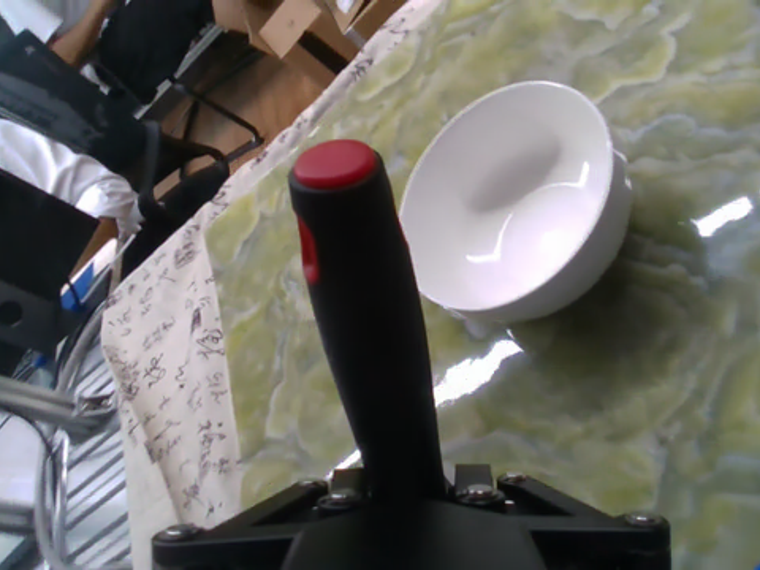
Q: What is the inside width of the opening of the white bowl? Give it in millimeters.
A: 173 millimeters.
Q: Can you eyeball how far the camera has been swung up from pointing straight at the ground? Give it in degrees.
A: 49 deg.
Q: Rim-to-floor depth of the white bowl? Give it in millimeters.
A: 72 millimeters.
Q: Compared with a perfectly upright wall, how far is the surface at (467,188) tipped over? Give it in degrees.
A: 27 deg.
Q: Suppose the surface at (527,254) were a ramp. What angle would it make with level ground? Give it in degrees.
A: 3 deg.
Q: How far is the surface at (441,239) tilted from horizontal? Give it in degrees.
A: 64 deg.
